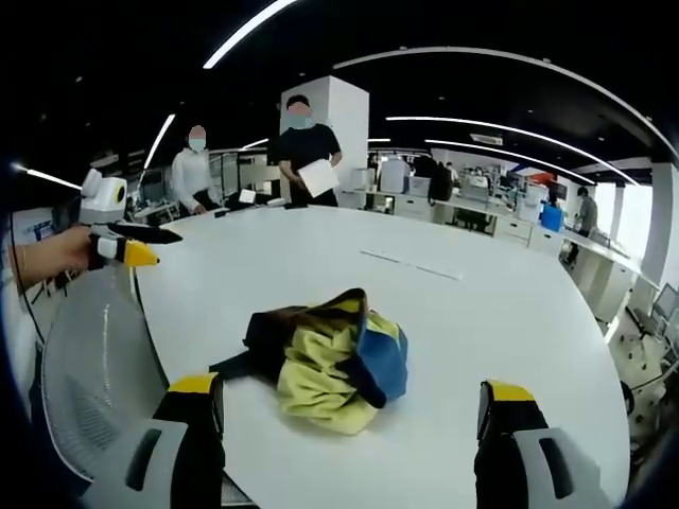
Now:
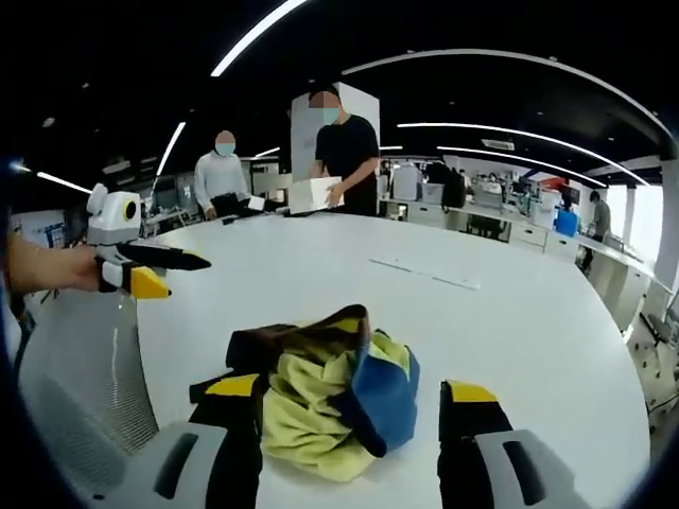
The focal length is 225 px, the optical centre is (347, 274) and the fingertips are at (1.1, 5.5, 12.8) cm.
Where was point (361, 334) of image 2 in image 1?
[361, 311]
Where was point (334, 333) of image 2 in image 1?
[336, 312]
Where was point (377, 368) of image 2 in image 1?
[374, 338]
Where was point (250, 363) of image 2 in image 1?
[267, 340]
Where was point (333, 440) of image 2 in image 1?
[342, 398]
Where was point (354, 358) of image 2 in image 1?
[356, 331]
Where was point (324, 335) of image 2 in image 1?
[328, 314]
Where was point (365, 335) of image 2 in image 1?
[364, 312]
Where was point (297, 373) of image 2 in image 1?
[312, 344]
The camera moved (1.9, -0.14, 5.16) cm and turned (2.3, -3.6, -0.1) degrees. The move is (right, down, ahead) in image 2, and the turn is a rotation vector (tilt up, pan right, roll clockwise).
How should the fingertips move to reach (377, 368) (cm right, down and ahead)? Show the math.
Match in image 1: (374, 338)
Lens distortion: too large to triangulate
Depth by eye: about 17.7 cm
Right of the camera: about 2.5 cm
Down from the camera: about 7.9 cm
Offset = (right, down, depth) - fingertips = (2.5, 7.9, 17.7) - (1.1, 5.5, 12.8) = (1.4, 2.4, 4.9) cm
Would the fingertips close on that exact spot? no
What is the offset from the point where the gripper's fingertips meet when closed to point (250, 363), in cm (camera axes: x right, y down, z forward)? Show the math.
Match in image 1: (267, 340)
Lens distortion: too large to triangulate
Depth by eye: about 21.2 cm
Right of the camera: about -10.4 cm
Down from the camera: about 9.5 cm
Offset = (right, down, depth) - fingertips = (-10.4, 9.5, 21.2) - (1.1, 5.5, 12.8) = (-11.5, 4.0, 8.4) cm
Would the fingertips close on that exact spot? no
